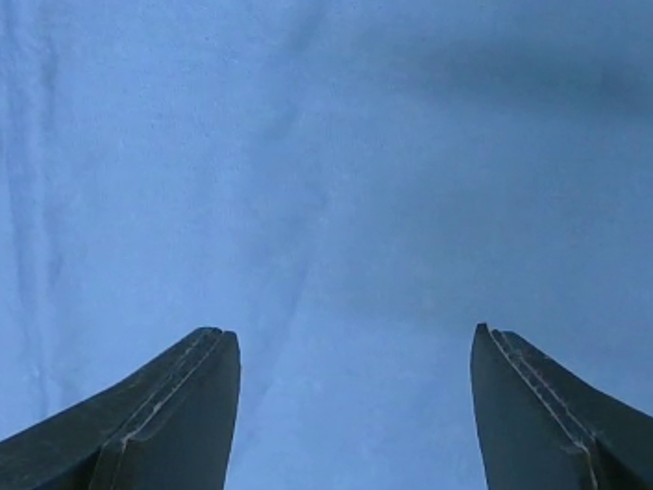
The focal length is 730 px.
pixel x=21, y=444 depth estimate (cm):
8.7
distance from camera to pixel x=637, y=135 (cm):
21.8
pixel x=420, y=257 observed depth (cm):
24.7
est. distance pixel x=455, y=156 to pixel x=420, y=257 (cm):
3.8
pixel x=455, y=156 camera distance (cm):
22.9
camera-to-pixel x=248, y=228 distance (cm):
25.0
